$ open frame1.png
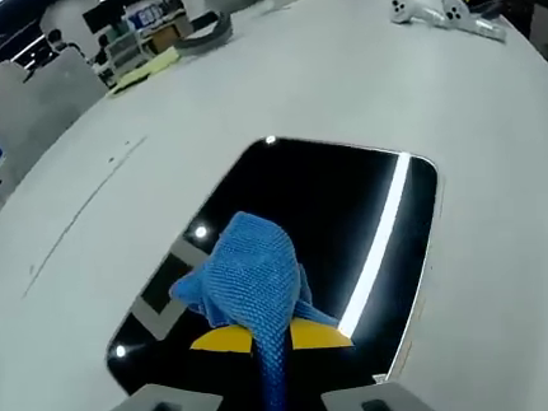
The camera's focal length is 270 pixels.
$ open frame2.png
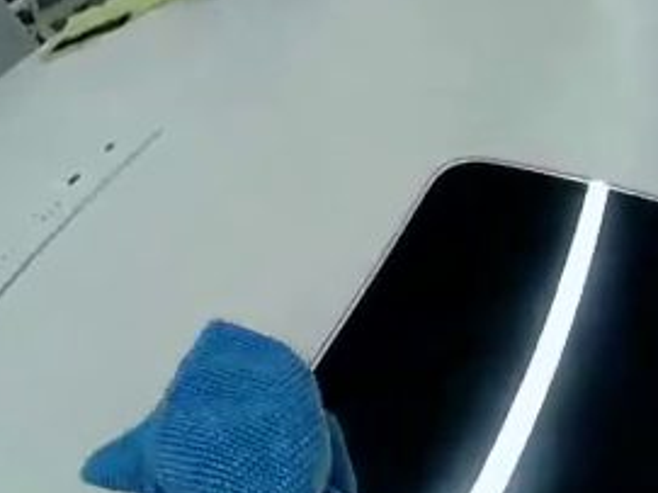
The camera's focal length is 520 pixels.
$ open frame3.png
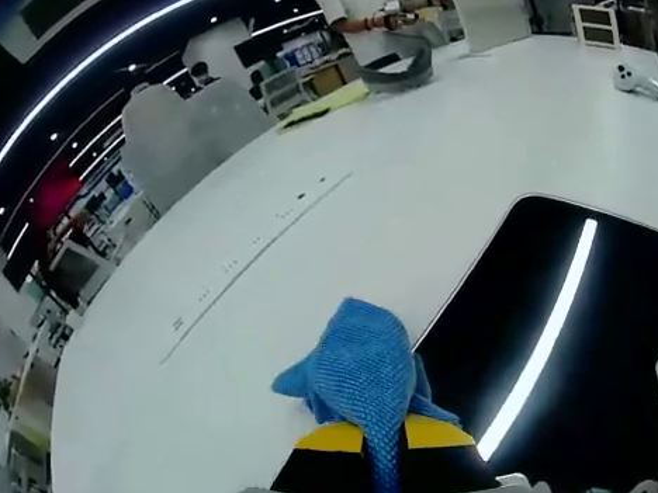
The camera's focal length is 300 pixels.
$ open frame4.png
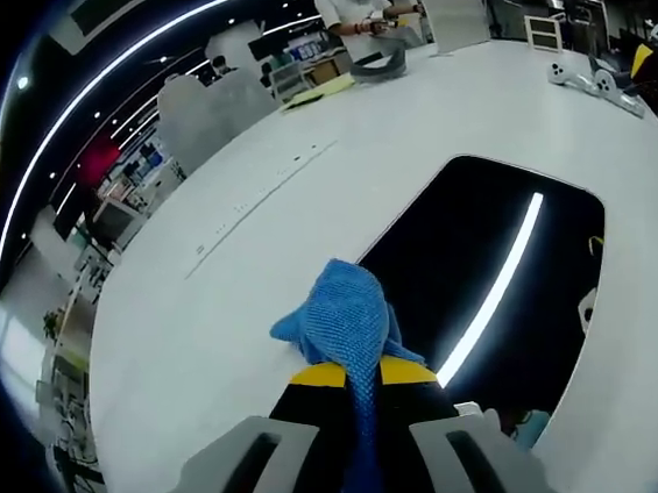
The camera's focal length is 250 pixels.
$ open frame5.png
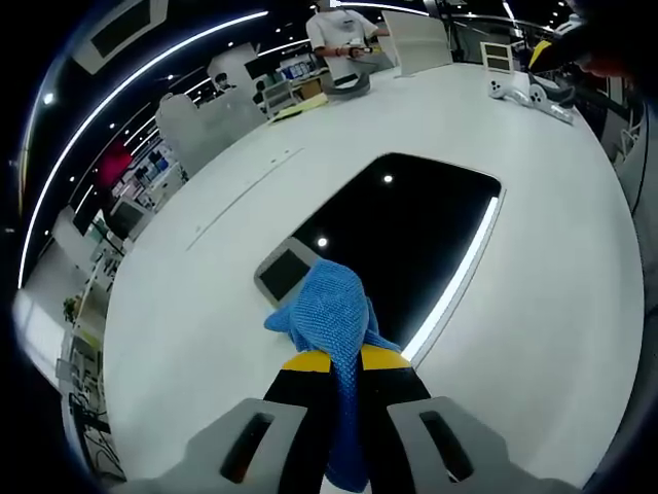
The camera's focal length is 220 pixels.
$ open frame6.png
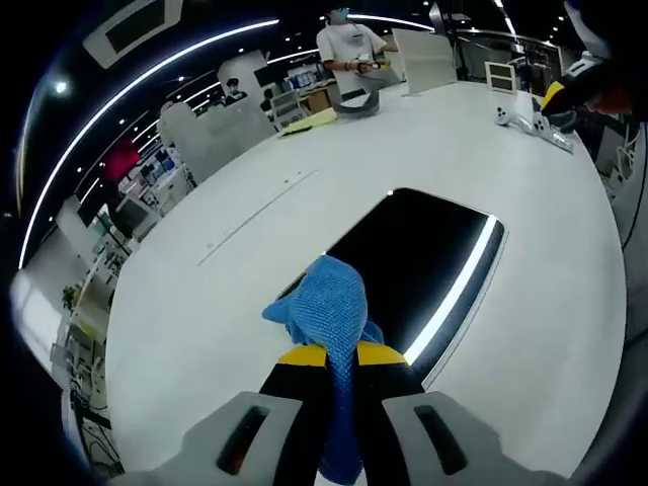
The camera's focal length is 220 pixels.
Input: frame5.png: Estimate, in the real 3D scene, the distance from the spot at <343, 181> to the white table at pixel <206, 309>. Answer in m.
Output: 0.227
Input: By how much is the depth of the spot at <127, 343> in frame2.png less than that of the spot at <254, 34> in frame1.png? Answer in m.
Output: 0.378
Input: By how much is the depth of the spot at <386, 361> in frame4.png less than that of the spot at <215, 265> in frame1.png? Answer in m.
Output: 0.032
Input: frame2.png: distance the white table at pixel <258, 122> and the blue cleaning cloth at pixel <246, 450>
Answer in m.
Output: 0.225
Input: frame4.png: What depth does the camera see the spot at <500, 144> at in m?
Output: 0.205
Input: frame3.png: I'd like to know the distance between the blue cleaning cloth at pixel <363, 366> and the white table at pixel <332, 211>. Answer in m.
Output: 0.205
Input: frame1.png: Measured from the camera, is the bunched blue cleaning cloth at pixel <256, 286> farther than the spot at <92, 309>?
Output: No.
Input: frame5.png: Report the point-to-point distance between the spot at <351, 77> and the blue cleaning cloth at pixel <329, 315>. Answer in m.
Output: 1.612
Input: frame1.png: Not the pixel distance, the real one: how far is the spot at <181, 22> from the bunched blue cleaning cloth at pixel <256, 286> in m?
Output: 4.827
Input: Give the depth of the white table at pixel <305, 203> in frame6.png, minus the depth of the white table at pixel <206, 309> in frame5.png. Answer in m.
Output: 0.134
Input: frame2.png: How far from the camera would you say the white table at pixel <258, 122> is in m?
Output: 0.295
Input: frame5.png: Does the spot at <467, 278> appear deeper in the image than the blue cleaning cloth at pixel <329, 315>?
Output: Yes.
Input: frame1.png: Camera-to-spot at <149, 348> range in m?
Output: 0.139
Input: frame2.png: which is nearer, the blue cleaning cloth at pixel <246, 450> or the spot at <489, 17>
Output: blue cleaning cloth at pixel <246, 450>
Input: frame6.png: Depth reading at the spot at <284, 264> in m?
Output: 0.260
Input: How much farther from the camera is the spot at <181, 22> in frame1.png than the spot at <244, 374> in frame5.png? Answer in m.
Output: 3.363
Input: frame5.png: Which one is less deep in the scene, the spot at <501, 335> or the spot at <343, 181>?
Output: spot at <501, 335>
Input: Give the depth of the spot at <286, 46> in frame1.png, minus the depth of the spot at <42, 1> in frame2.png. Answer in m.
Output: -2.004
